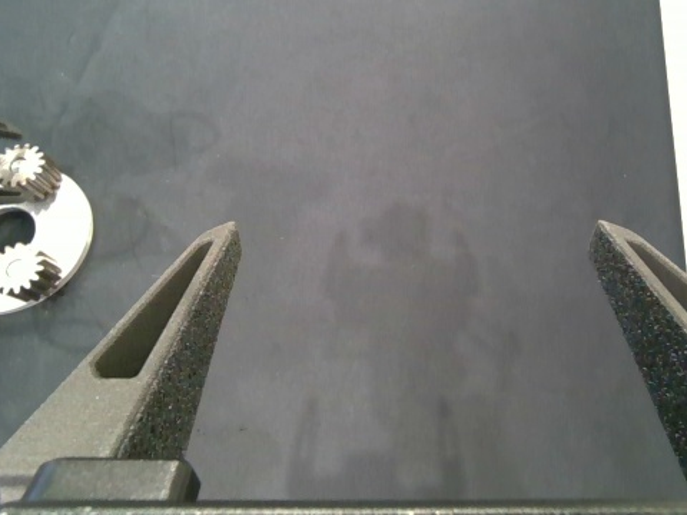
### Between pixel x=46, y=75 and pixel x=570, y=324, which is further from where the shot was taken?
Pixel x=46, y=75

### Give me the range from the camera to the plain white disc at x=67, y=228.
0.414m

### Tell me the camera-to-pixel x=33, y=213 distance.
0.418m

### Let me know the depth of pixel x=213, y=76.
0.472m

